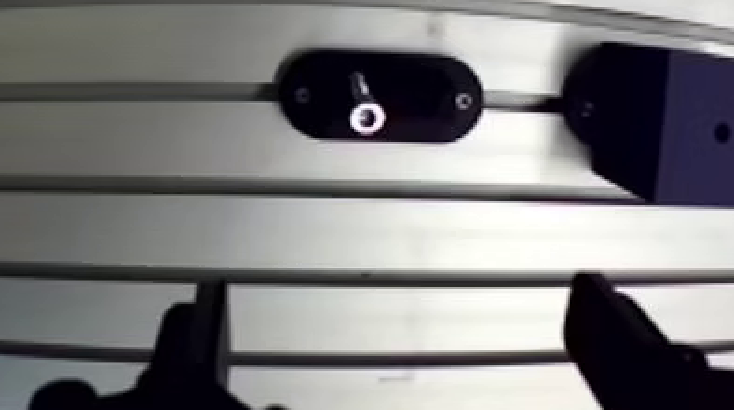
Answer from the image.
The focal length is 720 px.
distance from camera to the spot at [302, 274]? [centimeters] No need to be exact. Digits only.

39

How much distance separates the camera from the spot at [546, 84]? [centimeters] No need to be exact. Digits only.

38

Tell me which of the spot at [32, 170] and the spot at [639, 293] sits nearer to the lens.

spot at [32, 170]

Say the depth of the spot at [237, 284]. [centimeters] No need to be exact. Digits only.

38

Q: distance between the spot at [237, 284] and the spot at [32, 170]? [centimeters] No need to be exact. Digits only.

13

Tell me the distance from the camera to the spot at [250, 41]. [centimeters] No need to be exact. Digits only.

35

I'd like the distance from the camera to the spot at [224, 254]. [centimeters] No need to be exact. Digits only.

38

